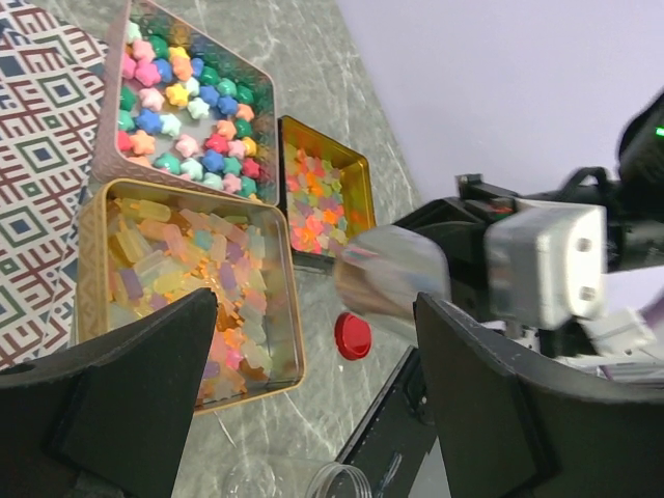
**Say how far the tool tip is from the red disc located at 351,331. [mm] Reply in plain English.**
Estimated at 398 mm.

